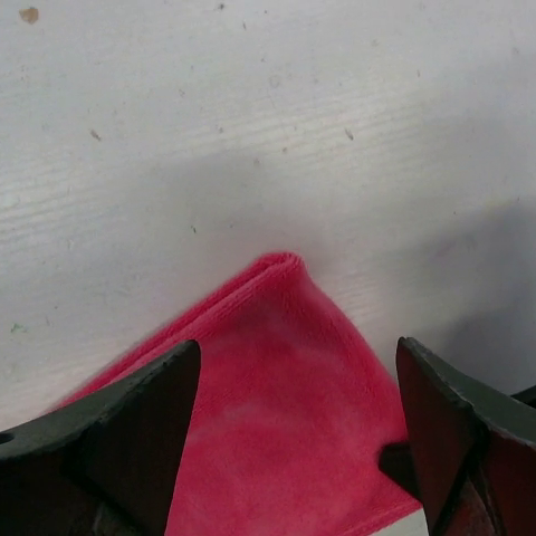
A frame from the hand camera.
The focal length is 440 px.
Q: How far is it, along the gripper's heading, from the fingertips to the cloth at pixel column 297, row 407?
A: 10 millimeters.
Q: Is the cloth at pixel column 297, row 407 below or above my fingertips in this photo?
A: Below.
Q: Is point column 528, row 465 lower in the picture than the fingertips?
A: Yes.
